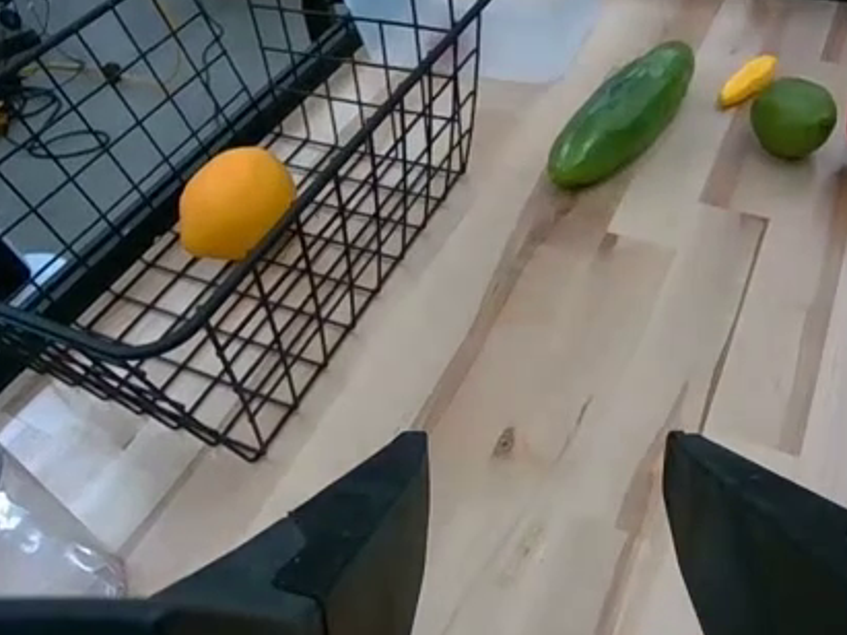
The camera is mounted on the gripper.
1. Would the horizontal pixel coordinate of the centre be larger than that of the cucumber?
No
2. Say someone nudges the cucumber straight toward the middle of the picture. Would it slide right or left?
Left
3. If this image were spun half a turn, would the gripper appear right of the orange at (238, 194)?
No
